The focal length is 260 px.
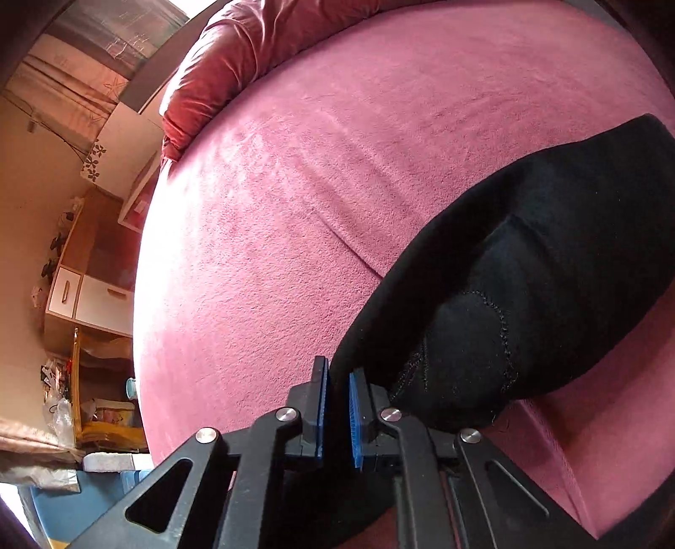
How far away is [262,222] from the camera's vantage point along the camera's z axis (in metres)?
0.269

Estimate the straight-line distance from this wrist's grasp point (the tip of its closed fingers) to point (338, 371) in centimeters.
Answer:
0.6

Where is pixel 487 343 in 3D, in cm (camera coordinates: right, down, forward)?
(7.7, 2.4, 11.4)

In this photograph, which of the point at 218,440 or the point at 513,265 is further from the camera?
the point at 513,265

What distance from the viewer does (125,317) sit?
1.064 metres

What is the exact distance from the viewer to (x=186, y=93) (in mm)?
448

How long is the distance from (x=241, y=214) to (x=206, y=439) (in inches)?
11.17

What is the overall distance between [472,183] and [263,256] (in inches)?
7.96

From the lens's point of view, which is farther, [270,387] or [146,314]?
[146,314]

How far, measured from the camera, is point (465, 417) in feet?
0.383

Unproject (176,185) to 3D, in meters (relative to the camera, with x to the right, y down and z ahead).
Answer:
(-0.374, -0.260, 0.495)

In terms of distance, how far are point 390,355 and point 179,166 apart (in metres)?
0.706

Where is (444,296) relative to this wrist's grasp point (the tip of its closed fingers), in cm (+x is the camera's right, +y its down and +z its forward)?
(6.0, -3.6, 0.7)

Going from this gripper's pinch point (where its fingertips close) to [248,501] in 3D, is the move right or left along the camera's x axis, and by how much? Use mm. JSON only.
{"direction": "left", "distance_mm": 20}

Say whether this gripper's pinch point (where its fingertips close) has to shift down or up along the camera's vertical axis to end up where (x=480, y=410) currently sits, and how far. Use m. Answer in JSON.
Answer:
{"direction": "down", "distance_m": 0.025}

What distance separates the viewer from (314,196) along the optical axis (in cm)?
24.1

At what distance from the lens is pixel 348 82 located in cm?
28.9

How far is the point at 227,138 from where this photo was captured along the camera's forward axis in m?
0.417

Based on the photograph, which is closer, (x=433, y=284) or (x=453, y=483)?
(x=453, y=483)

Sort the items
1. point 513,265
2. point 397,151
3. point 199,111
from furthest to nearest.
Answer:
1. point 199,111
2. point 397,151
3. point 513,265

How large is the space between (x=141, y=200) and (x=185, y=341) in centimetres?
135.8

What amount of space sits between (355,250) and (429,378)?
11.3 centimetres

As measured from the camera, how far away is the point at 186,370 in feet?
0.898

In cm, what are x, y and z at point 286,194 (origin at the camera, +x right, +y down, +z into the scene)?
(-5.2, -10.9, 26.4)

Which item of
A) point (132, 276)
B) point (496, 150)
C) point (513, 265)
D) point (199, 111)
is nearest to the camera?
point (513, 265)

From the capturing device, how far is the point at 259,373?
21.4cm

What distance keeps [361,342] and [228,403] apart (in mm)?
172
